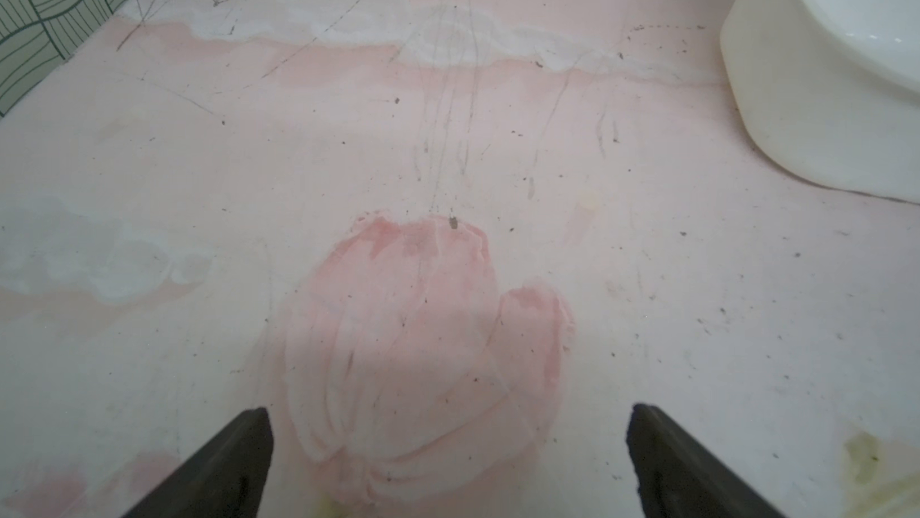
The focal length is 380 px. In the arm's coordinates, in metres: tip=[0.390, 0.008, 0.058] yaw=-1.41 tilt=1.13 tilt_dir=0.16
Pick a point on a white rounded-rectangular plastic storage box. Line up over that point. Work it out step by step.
White rounded-rectangular plastic storage box: at (825, 112)
Going straight down, the gripper lands at: (450, 451)
Gap right in the image ≈ 0.163 m
Gap up in the image ≈ 0.114 m
Image right, in the arm's axes = (cos(yaw), sin(yaw)) = (cos(-1.41), sin(-1.41)) = (0.160, -0.987)
Image up, in the arm's axes = (-sin(yaw), cos(yaw)) = (0.987, 0.160)
Move = gap right · image right + gap up · image up = 0.163 · (0.160, -0.987) + 0.114 · (0.987, 0.160) = (0.139, -0.143) m
Target = tip + move = (0.390, 0.008) + (0.139, -0.143) = (0.529, -0.135) m
Length of the move = √(0.139² + (-0.143)²) = 0.199 m
Already lined up (within 0.02 m)? 0.199 ≥ 0.02, so no
